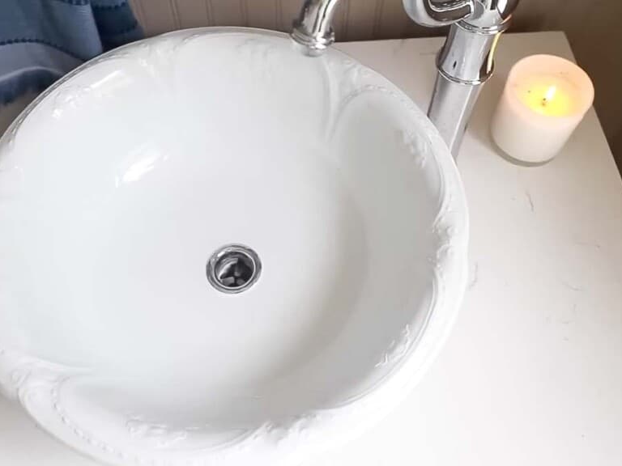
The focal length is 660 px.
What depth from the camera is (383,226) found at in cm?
61

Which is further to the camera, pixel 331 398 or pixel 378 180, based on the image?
pixel 378 180

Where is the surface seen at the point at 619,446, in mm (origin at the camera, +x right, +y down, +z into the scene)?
(266, 184, 569)

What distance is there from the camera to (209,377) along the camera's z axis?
56 cm

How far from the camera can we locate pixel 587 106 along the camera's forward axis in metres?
0.68

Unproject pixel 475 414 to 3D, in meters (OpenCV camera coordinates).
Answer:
(0.14, 0.16, 0.58)

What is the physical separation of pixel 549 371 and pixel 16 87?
23.8 inches

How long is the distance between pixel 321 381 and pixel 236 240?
0.55ft

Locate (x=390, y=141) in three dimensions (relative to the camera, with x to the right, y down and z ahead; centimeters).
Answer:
(7, -8, 60)

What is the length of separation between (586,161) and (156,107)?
1.52 ft

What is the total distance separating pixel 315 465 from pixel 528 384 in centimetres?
20

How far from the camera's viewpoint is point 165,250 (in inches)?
24.5

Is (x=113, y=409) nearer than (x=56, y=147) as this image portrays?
Yes

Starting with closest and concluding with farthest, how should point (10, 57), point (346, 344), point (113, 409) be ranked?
point (113, 409) → point (346, 344) → point (10, 57)

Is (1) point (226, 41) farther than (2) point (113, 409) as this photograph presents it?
Yes

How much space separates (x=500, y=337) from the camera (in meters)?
0.61

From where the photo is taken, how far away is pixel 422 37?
0.81 meters

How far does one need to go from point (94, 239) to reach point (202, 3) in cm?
30

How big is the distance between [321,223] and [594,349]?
0.92ft

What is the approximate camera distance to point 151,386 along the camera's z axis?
1.79 ft

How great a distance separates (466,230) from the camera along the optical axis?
54cm

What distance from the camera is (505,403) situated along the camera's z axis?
582 mm

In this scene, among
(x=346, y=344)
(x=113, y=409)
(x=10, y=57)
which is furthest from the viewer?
(x=10, y=57)
